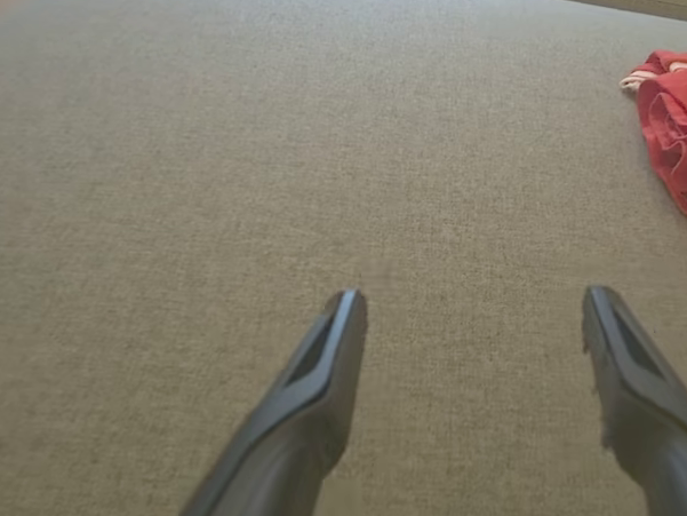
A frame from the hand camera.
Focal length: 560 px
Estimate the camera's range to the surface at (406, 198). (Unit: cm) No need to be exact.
I'd say 23 centimetres.

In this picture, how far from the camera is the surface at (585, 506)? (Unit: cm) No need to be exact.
Looks like 15 centimetres.

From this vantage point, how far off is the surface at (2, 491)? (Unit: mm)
161 millimetres from the camera.

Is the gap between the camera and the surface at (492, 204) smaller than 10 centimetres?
No

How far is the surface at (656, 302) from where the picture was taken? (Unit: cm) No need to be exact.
It's roughly 19 centimetres from the lens.

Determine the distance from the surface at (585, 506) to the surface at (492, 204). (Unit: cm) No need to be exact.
Roughly 12 centimetres.

